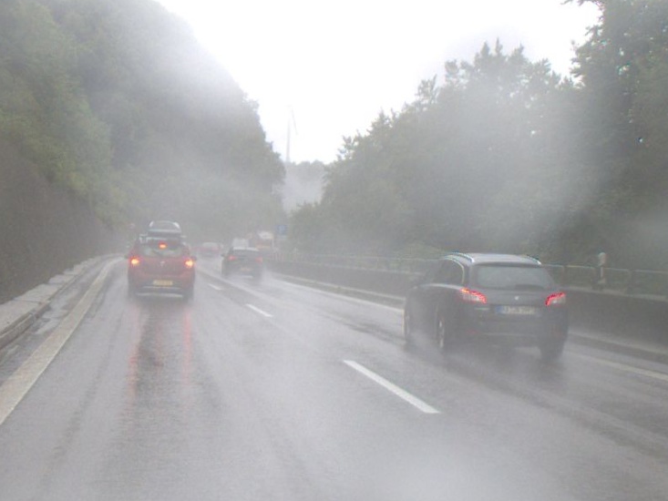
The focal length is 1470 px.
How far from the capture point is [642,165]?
6153 centimetres

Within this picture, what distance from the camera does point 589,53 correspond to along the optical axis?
74.7 meters

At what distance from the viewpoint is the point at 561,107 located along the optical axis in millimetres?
79080

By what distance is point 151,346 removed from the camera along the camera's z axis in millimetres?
36597

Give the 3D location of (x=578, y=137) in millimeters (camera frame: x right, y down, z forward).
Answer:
(11139, -4967, 68411)

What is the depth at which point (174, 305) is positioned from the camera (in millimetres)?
36525

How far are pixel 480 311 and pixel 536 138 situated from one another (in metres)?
59.5

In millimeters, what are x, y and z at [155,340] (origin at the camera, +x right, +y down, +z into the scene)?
(-4467, 2138, 36537)

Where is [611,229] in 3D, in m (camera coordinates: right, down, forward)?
(8.96, -0.68, 48.41)

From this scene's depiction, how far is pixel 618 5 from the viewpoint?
65.2 m

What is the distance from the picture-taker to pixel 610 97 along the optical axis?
233 feet

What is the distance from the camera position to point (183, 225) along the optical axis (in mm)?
37036

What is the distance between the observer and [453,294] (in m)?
20.3
